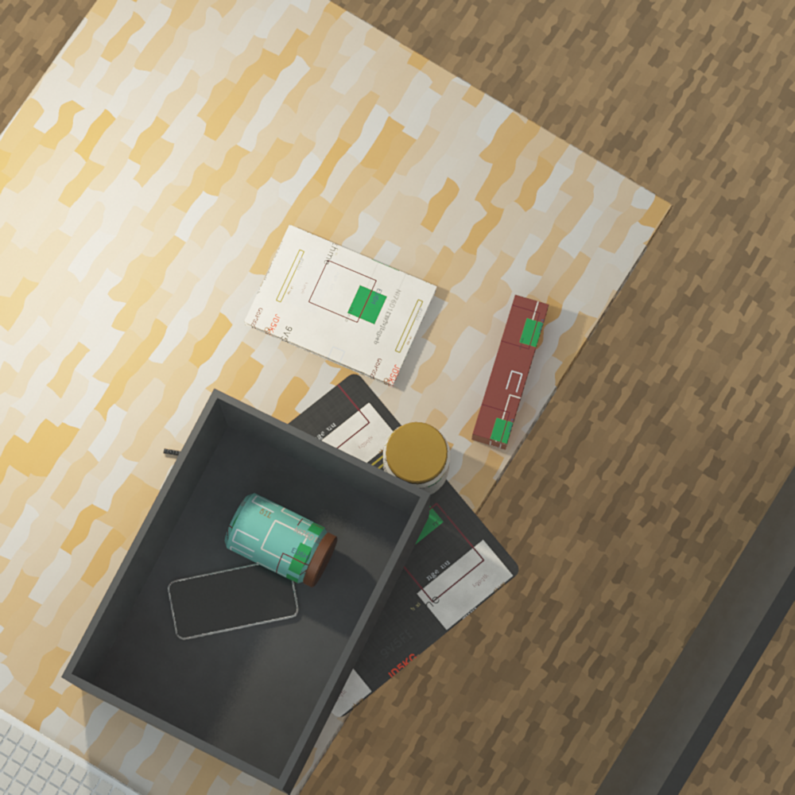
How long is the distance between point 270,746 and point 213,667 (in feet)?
0.41

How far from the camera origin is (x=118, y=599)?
266.3 centimetres

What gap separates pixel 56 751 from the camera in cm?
272.7

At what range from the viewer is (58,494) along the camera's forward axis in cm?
281.5

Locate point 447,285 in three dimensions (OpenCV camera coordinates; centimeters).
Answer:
(6.8, -15.0, 287.6)

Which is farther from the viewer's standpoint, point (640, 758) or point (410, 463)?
point (640, 758)

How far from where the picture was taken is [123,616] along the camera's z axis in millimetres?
2748

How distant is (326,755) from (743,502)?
81.2 cm

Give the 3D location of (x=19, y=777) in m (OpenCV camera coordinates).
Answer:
(-0.478, 0.480, 2.717)

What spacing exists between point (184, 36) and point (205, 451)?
60.1cm

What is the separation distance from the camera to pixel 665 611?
3.56 m

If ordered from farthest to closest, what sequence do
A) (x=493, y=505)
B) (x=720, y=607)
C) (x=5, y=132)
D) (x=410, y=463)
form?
(x=493, y=505) > (x=720, y=607) > (x=5, y=132) > (x=410, y=463)

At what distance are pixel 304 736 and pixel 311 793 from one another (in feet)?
3.11

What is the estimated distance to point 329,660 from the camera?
2762 mm

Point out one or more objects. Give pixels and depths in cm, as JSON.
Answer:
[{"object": "jar", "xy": [280, 540], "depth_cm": 271.4}]

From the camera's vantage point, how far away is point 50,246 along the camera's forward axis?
289.0 centimetres

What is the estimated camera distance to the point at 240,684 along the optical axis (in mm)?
2756

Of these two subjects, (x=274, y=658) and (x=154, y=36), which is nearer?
(x=274, y=658)
